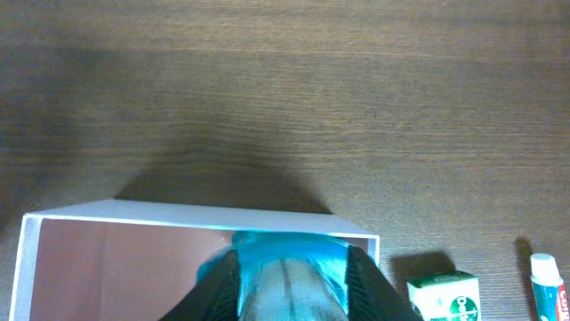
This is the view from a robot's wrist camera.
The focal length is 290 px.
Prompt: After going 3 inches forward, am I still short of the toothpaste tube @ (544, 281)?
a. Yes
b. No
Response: a.

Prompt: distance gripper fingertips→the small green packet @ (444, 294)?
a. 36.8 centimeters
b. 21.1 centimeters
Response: b.

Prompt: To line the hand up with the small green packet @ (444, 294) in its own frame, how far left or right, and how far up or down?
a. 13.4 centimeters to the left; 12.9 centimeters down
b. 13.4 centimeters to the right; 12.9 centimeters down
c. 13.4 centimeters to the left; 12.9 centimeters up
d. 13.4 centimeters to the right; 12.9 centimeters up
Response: b.

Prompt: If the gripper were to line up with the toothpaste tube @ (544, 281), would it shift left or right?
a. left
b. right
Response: b.

